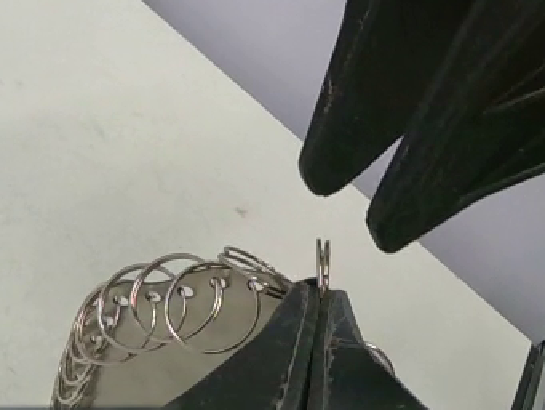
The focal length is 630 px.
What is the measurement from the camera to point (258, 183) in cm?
64.6

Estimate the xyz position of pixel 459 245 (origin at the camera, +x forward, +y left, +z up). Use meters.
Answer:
(0.751, -0.230, -0.050)

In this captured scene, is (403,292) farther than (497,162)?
Yes

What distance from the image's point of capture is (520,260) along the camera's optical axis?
718 millimetres

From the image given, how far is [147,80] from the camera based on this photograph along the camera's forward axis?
0.68 m

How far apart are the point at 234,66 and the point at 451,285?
39.3cm

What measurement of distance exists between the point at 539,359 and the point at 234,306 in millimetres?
619

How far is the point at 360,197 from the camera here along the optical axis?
0.73 meters

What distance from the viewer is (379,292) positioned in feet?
2.02

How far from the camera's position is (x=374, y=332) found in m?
0.57

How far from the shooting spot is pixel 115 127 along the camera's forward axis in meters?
0.60

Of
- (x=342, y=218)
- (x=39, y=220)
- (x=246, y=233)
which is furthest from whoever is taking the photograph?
(x=342, y=218)

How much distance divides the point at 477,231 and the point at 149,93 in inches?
15.89

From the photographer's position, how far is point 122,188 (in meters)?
0.54

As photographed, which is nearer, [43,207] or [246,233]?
[43,207]

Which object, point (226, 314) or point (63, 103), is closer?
point (226, 314)

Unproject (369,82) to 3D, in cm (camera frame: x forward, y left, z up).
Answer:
(15.0, -2.4, 2.9)

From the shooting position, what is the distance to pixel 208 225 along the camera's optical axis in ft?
1.84

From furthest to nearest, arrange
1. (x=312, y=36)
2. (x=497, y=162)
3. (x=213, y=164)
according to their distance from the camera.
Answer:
(x=312, y=36) > (x=213, y=164) > (x=497, y=162)

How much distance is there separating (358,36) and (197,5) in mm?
728

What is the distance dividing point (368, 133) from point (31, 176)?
402 millimetres

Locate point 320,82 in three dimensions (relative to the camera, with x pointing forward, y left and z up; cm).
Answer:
(77.6, -6.0, 14.9)

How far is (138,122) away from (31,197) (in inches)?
6.32
